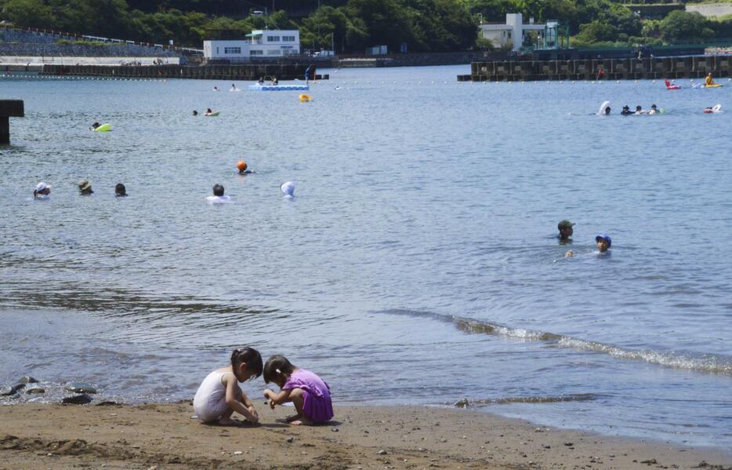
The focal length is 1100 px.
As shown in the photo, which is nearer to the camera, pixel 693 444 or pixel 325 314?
pixel 693 444

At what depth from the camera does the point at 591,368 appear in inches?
518

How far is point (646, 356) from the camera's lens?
1363 centimetres

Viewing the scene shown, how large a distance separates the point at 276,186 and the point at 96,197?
20.3 ft

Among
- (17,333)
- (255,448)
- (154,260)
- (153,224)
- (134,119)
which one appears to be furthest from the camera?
(134,119)

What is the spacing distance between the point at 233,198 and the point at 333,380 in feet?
68.2

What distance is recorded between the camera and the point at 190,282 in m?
19.4

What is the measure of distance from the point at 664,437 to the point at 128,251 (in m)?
15.2

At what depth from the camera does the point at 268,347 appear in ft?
47.6

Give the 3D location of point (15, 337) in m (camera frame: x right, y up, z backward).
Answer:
(-4.78, -1.39, -15.01)

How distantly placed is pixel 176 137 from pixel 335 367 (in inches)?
1970

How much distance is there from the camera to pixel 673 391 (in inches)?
472

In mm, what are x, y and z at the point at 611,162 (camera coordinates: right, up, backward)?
(9905, 2938, -44375)

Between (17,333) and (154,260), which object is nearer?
(17,333)

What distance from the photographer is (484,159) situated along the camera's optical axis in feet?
152

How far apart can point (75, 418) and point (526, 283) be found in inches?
407

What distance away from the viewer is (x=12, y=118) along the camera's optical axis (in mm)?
77562

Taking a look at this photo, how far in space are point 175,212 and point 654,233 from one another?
12.7 m

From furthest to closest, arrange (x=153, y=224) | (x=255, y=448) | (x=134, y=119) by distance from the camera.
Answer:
1. (x=134, y=119)
2. (x=153, y=224)
3. (x=255, y=448)

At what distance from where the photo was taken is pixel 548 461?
362 inches

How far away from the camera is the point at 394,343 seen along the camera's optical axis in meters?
14.7

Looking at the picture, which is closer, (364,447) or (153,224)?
(364,447)

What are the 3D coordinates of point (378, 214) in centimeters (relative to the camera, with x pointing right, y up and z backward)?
(32, 53, -2886)
